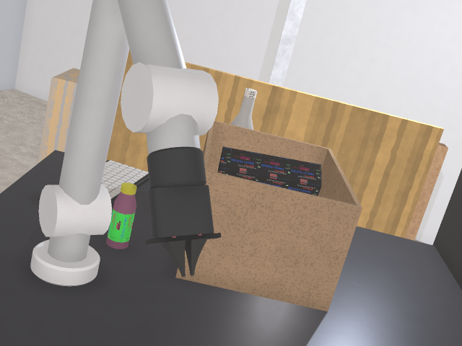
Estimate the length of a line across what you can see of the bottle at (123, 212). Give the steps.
True span ~ 13.3 cm
Endpoints: (116, 248), (129, 183)
Apparent span = sqrt((129 - 116)**2 + (248 - 183)**2) = 66 px
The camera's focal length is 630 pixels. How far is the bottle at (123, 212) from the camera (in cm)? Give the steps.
Depth = focal length * true span / apparent span = 630 * 13.3 / 66 = 127.0 cm
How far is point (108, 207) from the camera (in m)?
1.064
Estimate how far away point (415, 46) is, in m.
3.551
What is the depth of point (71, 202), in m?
1.027
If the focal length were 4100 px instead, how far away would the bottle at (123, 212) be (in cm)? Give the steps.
Depth = focal length * true span / apparent span = 4100 * 13.3 / 66 = 826.2 cm
